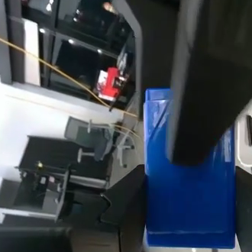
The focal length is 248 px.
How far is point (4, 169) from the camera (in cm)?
378.2
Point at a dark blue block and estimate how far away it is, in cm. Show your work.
Position in the image: (191, 180)
Opposite edges: (145, 168), (234, 168)
Apparent span = 234 − 145 = 89 px
Real span ≈ 3.4 cm
Depth = focal length × real span ÷ apparent span = 248 × 3.4 ÷ 89 = 9.5 cm
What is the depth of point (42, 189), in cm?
338.3
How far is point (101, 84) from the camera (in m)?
2.544
